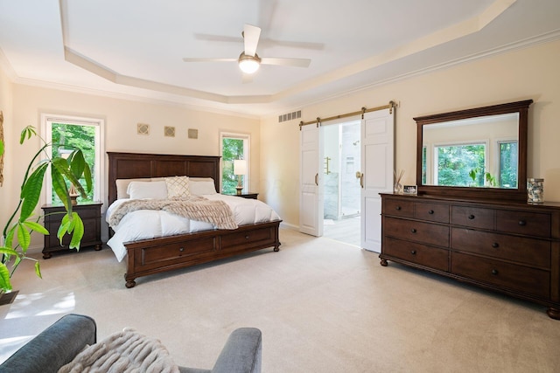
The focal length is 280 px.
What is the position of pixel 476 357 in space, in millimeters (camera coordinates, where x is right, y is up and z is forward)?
(1317, -1149, 1890)

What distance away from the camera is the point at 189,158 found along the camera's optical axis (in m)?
5.52

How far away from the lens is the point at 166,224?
3.29 meters

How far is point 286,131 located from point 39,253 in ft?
15.2

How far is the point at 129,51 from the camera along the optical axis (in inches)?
138

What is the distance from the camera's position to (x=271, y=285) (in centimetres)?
308

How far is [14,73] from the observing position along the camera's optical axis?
3.86 m

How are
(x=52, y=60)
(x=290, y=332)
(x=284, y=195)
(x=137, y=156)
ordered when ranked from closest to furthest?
(x=290, y=332) < (x=52, y=60) < (x=137, y=156) < (x=284, y=195)

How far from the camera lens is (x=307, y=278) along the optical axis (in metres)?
3.29

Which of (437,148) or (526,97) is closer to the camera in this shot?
(526,97)

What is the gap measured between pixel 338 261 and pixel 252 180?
3.36m

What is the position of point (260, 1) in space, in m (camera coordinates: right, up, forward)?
(-0.18, 1.65, 2.51)

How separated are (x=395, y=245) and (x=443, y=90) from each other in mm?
2059

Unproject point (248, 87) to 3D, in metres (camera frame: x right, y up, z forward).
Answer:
(-0.55, 1.75, 4.99)

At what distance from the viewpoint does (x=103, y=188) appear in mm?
4730

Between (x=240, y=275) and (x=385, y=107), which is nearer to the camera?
(x=240, y=275)

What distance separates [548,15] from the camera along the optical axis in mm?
2471

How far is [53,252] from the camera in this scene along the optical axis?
162 inches

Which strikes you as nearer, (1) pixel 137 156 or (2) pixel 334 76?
(2) pixel 334 76

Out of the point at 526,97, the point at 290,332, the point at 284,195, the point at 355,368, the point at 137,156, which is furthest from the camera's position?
the point at 284,195

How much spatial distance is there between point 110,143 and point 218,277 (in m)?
3.18

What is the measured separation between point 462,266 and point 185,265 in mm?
3096

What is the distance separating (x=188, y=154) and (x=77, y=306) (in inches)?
140
